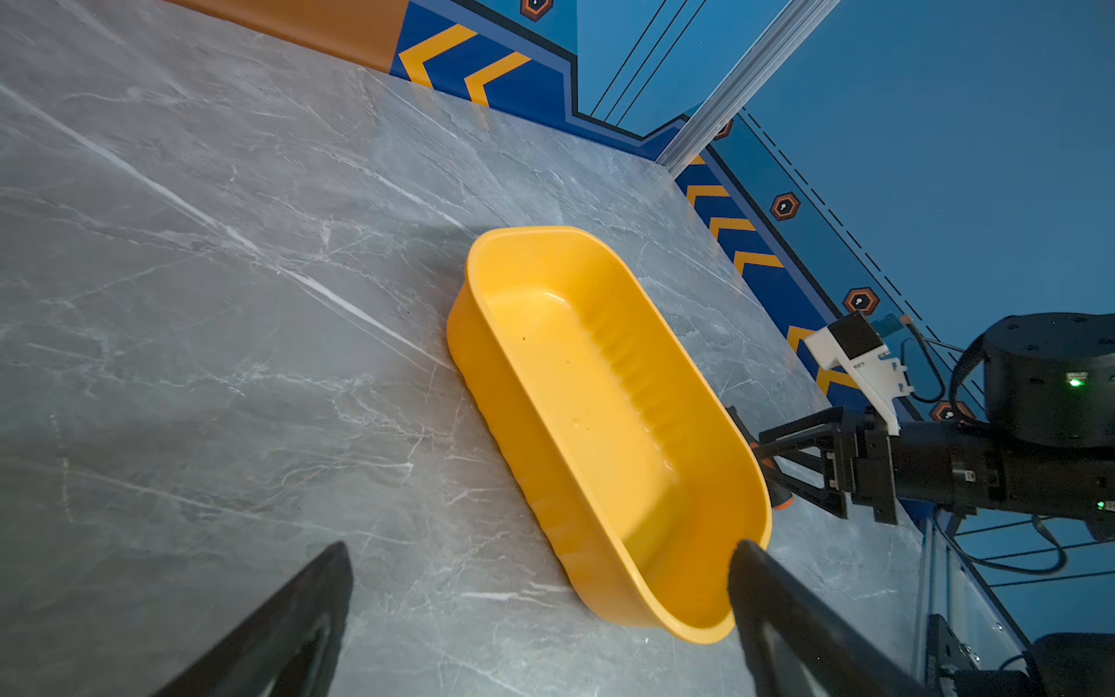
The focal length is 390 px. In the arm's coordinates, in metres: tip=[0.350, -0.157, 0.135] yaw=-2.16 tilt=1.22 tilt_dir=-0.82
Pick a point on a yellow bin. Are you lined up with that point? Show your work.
Yellow bin: pixel (629, 456)
Where the gripper would land if lowered straight down: (392, 624)
Offset right in the image ≈ 0.158 m
Offset up in the image ≈ 0.111 m
Image right, in the arm's axes = (cos(yaw), sin(yaw)) = (cos(-2.16), sin(-2.16)) = (-0.556, -0.831)
Image up, in the arm's axes = (-sin(yaw), cos(yaw)) = (0.831, -0.556)
Move = offset right * image right + offset up * image up = 0.158 * (-0.556, -0.831) + 0.111 * (0.831, -0.556) = (0.004, -0.193) m
Target = tip + move = (0.350, -0.157) + (0.004, -0.193) = (0.354, -0.350) m
Distance to move = sqrt(0.004^2 + (-0.193)^2) = 0.193 m
Lined up (within 0.02 m)? 0.193 >= 0.02, so no
